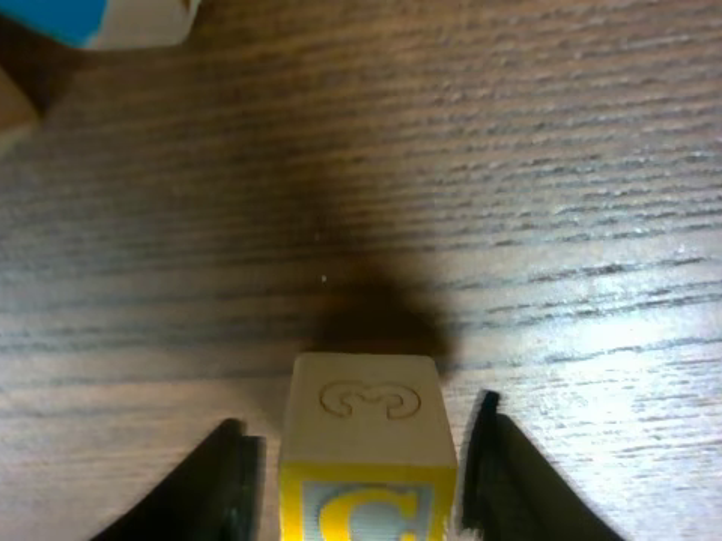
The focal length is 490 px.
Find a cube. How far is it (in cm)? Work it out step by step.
Location: (366, 466)
Edge pixels: (282, 447), (453, 447)
Size in the image = 453 − 282 = 171 px
Physical size ≈ 2.9 cm
Depth = focal length × physical size / size in the image = 490 × 2.9 / 171 = 8.3 cm
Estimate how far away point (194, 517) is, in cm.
6.1
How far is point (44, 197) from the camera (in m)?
0.09
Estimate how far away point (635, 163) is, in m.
0.09
